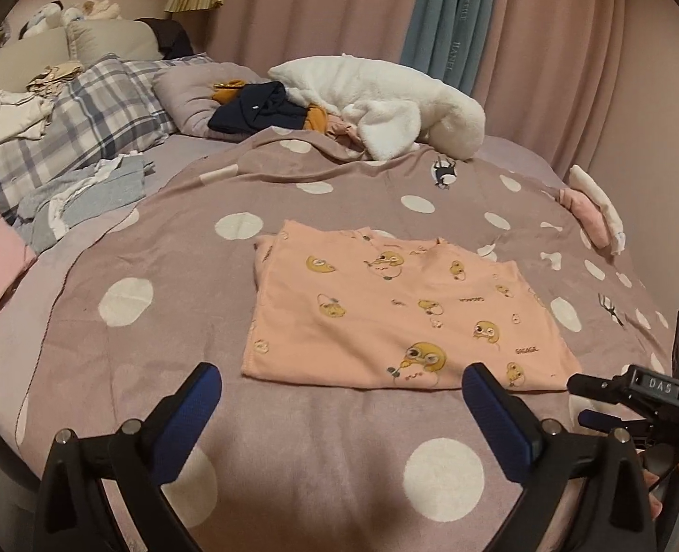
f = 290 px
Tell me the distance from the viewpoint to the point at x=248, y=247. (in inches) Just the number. 13.2
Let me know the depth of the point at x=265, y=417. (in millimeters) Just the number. 185
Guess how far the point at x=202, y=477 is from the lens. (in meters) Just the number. 0.140
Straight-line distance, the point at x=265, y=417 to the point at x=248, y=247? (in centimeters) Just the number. 21.0
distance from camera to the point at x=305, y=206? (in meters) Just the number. 0.439
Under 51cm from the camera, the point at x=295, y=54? No.
